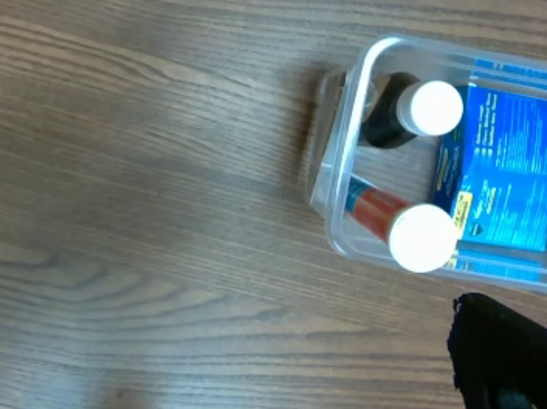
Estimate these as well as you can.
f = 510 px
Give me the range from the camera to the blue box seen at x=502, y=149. Maybe 35.5 cm.
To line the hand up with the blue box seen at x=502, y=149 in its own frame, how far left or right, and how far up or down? Shift 20.8 cm to the right and 9.4 cm down.
